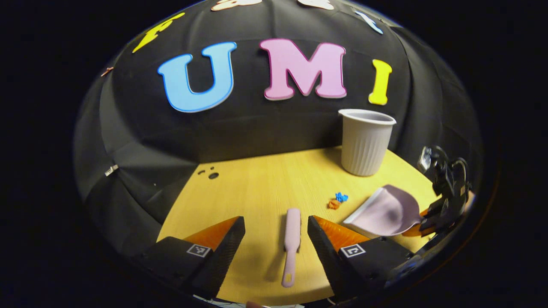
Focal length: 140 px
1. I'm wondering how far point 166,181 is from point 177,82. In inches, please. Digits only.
22.7
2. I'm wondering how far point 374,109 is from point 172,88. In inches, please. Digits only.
33.3
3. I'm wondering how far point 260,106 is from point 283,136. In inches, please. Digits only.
6.7
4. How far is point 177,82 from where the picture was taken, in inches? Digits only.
12.6
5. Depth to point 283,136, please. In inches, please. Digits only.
21.7
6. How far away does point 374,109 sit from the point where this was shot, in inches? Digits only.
18.8
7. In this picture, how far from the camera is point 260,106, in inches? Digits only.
17.7
